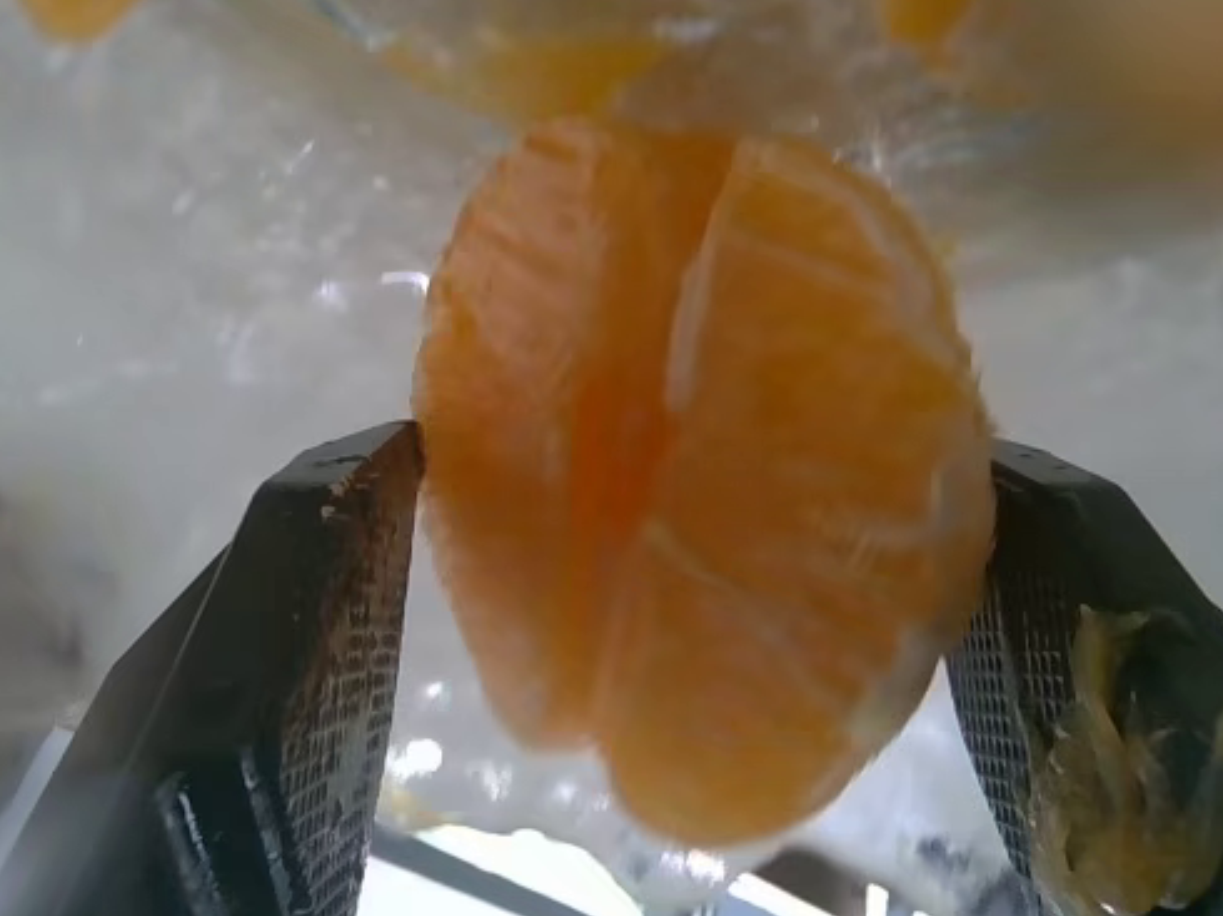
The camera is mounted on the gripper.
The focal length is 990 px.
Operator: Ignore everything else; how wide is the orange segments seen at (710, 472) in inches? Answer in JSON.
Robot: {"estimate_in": 2.0}
